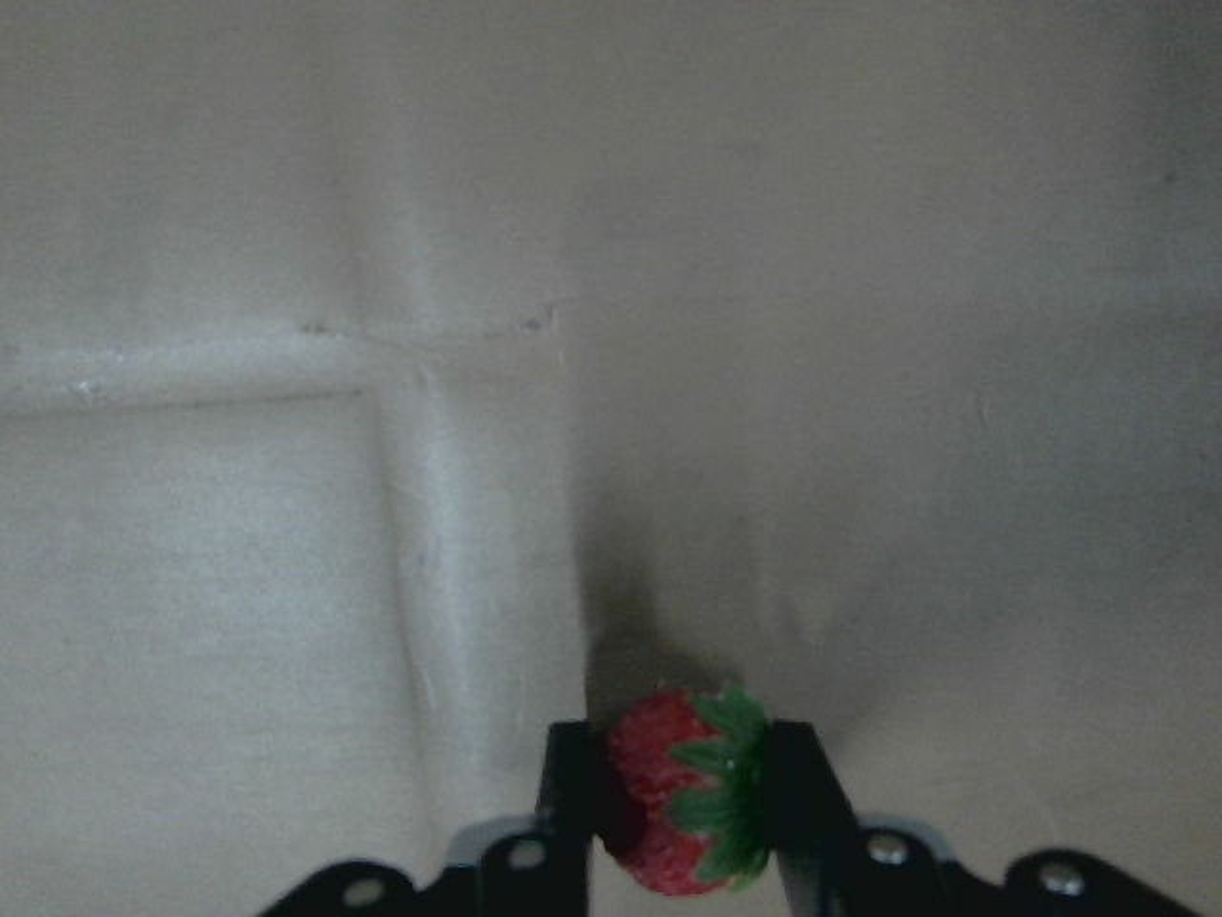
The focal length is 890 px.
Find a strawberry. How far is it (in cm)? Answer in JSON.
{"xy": [680, 830], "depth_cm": 13.8}
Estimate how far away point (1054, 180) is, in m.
0.137
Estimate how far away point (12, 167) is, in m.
0.137
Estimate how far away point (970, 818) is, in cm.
16.7
